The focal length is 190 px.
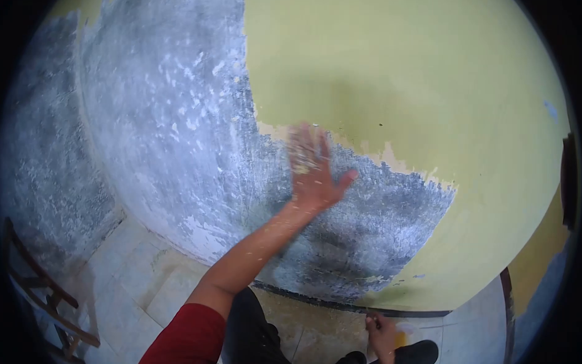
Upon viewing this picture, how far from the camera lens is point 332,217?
42.3cm

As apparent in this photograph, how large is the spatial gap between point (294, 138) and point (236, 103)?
13.3 centimetres

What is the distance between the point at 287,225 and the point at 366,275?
37.4cm

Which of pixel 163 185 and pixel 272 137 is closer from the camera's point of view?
pixel 272 137

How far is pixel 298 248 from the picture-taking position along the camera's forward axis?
0.53m

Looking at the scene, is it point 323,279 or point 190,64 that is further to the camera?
point 323,279

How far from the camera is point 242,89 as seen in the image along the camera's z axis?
1.033ft

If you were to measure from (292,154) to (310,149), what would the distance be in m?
0.03

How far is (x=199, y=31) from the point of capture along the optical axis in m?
0.26

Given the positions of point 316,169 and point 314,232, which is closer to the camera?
point 316,169

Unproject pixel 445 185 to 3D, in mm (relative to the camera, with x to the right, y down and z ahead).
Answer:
(309, 8, 285)

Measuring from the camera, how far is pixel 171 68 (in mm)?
317

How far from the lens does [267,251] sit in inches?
13.18

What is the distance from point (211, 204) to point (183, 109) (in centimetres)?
30.2

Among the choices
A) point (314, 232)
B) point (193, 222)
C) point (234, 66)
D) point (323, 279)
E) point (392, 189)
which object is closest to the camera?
point (234, 66)

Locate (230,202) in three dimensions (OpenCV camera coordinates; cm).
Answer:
(-17.0, 5.6, 51.1)

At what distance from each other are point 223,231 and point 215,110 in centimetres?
42.5

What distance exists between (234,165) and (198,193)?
20.4cm

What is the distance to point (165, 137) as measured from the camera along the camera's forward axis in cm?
45.0

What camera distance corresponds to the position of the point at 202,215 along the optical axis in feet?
1.99

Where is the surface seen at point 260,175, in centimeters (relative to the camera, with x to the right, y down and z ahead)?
(-6.7, -1.5, 42.1)

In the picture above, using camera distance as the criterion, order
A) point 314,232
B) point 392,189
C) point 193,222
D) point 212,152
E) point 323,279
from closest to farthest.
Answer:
point 392,189 < point 212,152 < point 314,232 < point 323,279 < point 193,222

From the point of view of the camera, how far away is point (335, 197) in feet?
1.13
